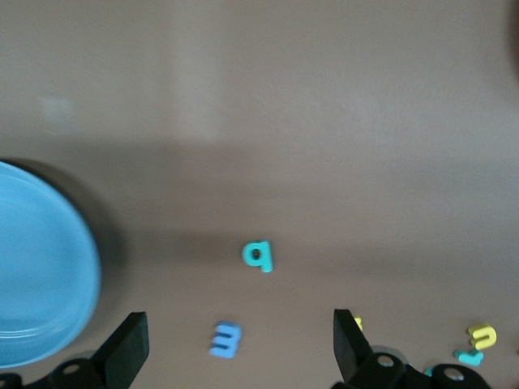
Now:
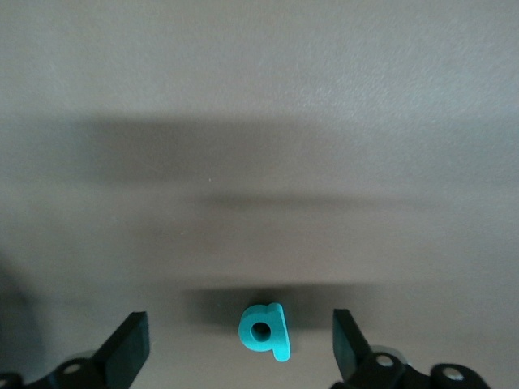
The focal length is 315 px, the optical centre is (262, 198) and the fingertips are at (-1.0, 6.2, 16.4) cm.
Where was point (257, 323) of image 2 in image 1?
[253, 249]
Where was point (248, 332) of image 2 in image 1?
[247, 254]
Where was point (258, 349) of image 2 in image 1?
[252, 264]
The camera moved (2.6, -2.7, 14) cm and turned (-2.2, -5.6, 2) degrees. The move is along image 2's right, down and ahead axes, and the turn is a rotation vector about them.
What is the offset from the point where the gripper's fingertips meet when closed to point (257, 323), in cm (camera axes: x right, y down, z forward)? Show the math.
Same point in image 1: (253, 249)
Lens distortion: small
Corrected for the turn = (253, 249) rotated by (2.2, 5.6, -2) degrees = (285, 236)
Disparity in y = 236 - 323 = -87 px
Pixels from centre = 236 - 198 = 38 px
Depth = (focal length * move down - pixels from centre * move ahead) / disparity = (315 * (-2.7) - 38 * 14) / (-87) = (-850.5 - 532) / (-87) = -1382.5 / (-87) = 15.9 cm
Right of the camera = (x - centre x) * depth / focal length = (257 - 262) * 15.9 / 315 = -0.3 cm
Down from the camera = (y - centre y) * depth / focal length = (323 - 198) * 15.9 / 315 = 6.3 cm
From the fingertips = (right, down, depth) - fingertips = (-0.3, 6.3, 15.9) - (-1.0, 6.2, 16.4) = (0.7, 0.1, -0.5) cm
Would the fingertips close on that exact spot? yes
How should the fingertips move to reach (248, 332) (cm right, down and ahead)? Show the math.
Same point in image 1: (247, 254)
Lens distortion: small
Corrected for the turn = (247, 254) rotated by (2.2, 5.6, -2) degrees = (280, 242)
Disparity in y = 242 - 332 = -90 px
Pixels from centre = 242 - 198 = 44 px
Depth = (focal length * move down - pixels from centre * move ahead) / disparity = (315 * (-2.7) - 44 * 14) / (-90) = (-850.5 - 616) / (-90) = -1466.5 / (-90) = 16.3 cm
Right of the camera = (x - centre x) * depth / focal length = (248 - 262) * 16.3 / 315 = -0.7 cm
Down from the camera = (y - centre y) * depth / focal length = (332 - 198) * 16.3 / 315 = 6.9 cm
From the fingertips = (right, down, depth) - fingertips = (-0.7, 6.9, 16.3) - (-1.0, 6.2, 16.4) = (0.3, 0.7, -0.1) cm
Would the fingertips close on that exact spot? yes
